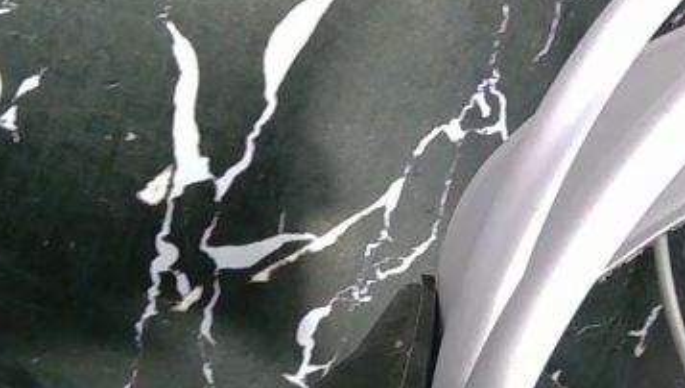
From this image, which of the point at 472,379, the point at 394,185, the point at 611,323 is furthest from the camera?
the point at 611,323

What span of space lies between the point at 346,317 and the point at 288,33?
0.204 ft

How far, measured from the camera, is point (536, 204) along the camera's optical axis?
0.323ft

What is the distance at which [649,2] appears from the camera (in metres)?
0.102

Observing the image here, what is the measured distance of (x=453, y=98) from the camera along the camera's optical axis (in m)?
0.174

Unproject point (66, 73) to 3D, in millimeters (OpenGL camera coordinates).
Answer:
(-45, 20, -144)

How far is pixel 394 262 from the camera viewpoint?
7.13 inches

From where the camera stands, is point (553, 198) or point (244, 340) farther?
point (244, 340)

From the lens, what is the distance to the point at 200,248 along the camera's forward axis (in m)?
0.162

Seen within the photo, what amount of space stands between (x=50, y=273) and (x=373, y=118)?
0.066 meters

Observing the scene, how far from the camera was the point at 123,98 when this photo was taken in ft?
0.487

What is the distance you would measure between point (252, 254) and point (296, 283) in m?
0.012

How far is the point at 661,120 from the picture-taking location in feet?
0.281

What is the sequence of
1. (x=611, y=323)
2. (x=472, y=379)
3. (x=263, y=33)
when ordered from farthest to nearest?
(x=611, y=323)
(x=263, y=33)
(x=472, y=379)

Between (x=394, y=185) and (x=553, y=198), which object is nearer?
(x=553, y=198)

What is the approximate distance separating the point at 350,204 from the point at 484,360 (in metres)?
0.088

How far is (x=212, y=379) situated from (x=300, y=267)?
0.093ft

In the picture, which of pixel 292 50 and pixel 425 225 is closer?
pixel 292 50

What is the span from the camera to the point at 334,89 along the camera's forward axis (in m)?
0.163

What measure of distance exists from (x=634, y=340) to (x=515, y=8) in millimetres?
103

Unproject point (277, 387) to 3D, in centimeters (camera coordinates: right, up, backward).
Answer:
(-1.3, -4.1, -17.9)

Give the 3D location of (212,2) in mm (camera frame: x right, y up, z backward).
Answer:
(-22, 33, -149)

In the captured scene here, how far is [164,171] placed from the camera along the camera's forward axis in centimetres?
15.5
